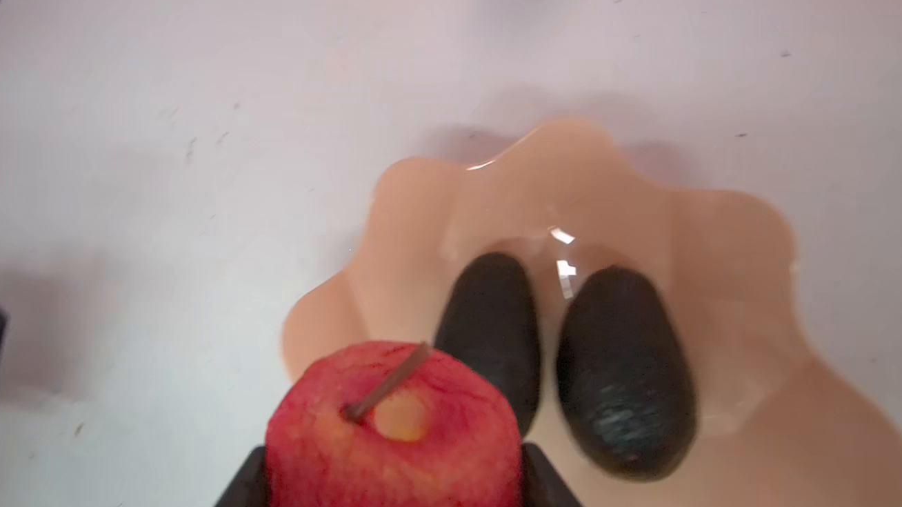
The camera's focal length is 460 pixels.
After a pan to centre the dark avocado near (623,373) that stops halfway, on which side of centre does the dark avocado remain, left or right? right
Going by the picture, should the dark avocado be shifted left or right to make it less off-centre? left
